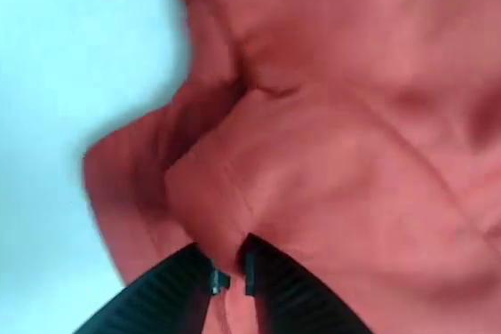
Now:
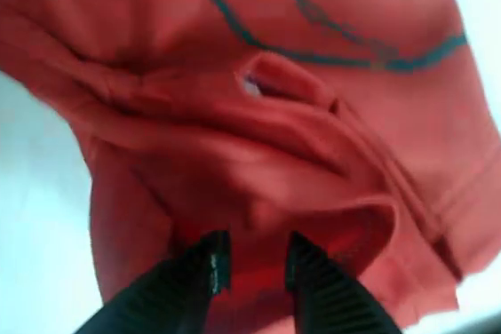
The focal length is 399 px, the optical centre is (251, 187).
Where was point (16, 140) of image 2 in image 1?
[174, 69]
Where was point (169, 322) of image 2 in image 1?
on the gripper
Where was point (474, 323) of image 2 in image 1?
out of view
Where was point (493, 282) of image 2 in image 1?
out of view
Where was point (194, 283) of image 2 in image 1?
on the gripper
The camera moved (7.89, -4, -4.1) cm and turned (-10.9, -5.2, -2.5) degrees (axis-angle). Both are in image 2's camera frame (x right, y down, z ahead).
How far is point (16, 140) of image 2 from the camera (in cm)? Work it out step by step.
Match in image 1: (174, 69)
Lens distortion: small
With the camera's turn undone = (174, 69) rotated by (10.9, 5.2, 2.5) degrees = (214, -20)
Disparity in x = 214 − 16 = 198 px
Pixels from centre = 214 − 251 = -37 px
Depth = (focal length × move right − pixels from centre × move ahead) / disparity = (399 × 7.89 − (-37) × (-4.1)) / 198 = (3148.11 − 151.7) / 198 = 2996.41 / 198 = 15.1 cm
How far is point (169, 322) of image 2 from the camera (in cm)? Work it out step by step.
Match in image 1: it moves with the camera, so can't triangulate
Estimated depth ≈ 9.1 cm
